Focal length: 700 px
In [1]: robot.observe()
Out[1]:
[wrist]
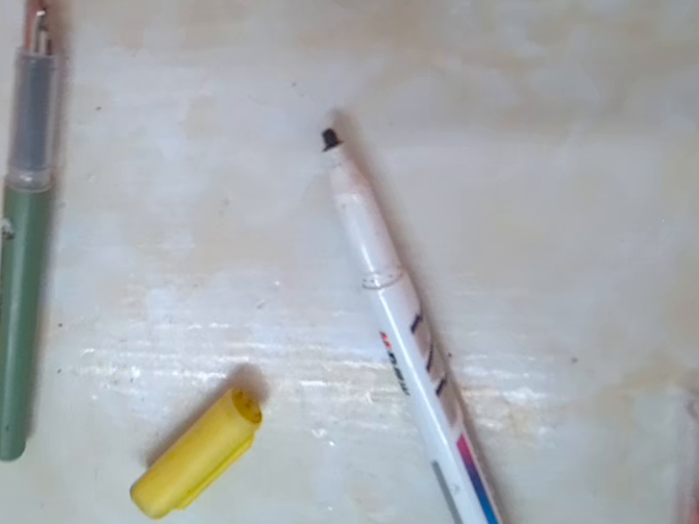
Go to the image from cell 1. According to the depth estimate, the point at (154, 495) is 18 cm from the camera.
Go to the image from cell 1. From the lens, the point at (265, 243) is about 16 cm away.
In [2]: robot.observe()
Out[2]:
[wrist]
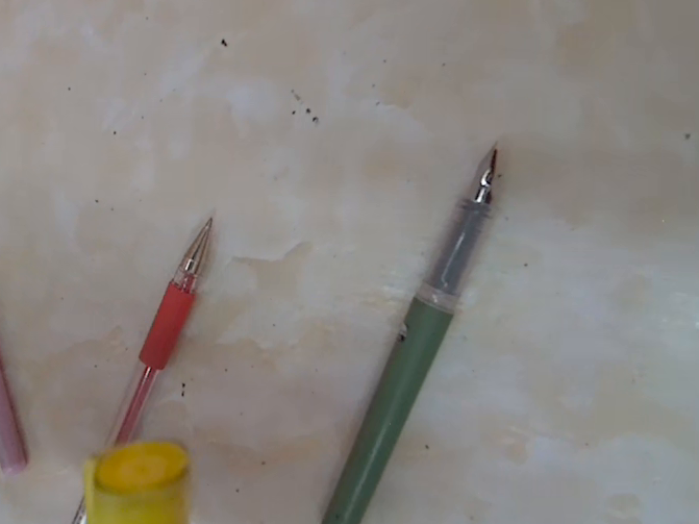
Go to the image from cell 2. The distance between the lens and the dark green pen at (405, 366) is 22 cm.
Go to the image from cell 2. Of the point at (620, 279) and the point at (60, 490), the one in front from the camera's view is the point at (620, 279).
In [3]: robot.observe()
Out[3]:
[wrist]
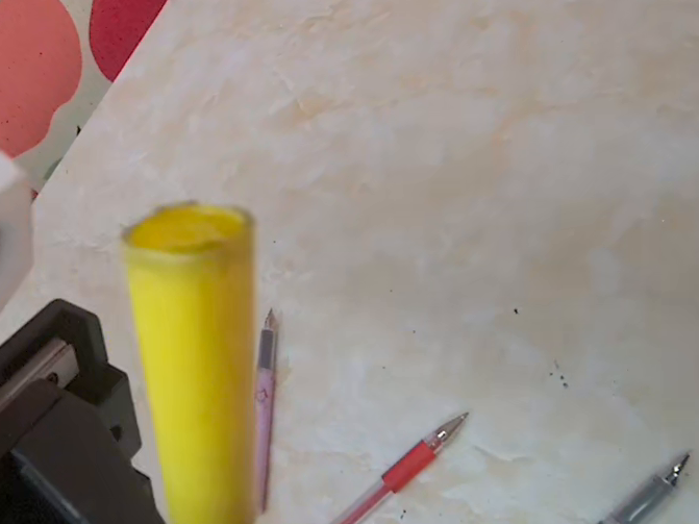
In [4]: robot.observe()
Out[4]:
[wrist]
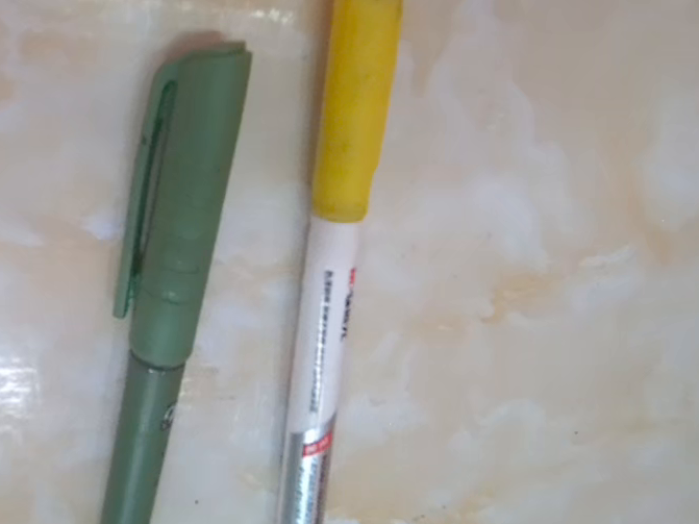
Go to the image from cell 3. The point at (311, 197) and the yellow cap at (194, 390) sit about 45 cm from each other.
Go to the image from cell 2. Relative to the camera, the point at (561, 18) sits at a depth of 22 cm.
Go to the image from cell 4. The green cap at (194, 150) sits 12 cm from the camera.
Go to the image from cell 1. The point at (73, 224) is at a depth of 17 cm.
